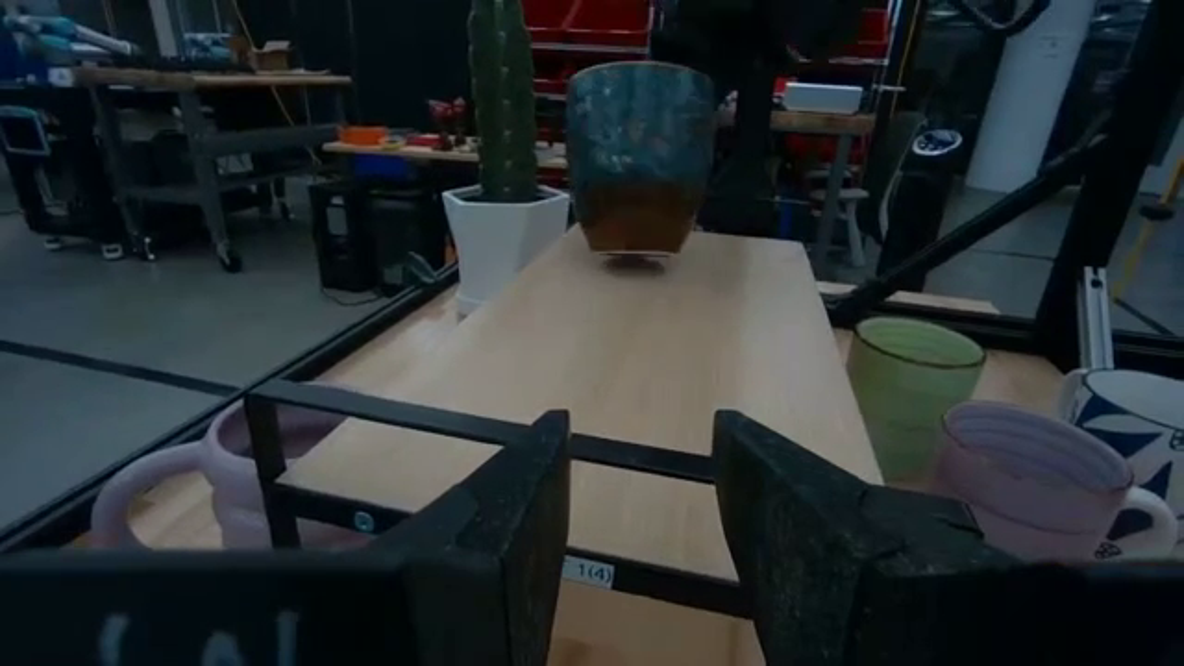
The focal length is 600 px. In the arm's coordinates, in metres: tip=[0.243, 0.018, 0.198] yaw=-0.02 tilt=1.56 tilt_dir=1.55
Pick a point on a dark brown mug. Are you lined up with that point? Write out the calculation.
Dark brown mug: at (637, 156)
Where the gripper would land if lowered straight down: below the image
Offset right in the image ≈ 0.011 m
Offset up in the image ≈ 0.268 m
Image right, in the arm's axes = (cos(yaw), sin(yaw)) = (cos(-0.02), sin(-0.02)) = (1.000, -0.020)
Image up, in the arm's axes = (-sin(yaw), cos(yaw)) = (0.020, 1.000)
Move = offset right × image right + offset up × image up = 0.011 × (1.000, -0.020) + 0.268 × (0.020, 1.000) = (0.016, 0.268) m
Goal = tip + move = (0.243, 0.018) + (0.016, 0.268) = (0.259, 0.286) m
Distance to move = √(0.016² + 0.268²) = 0.268 m
Lined up (within 0.02 m)? 0.268 ≥ 0.02, so no
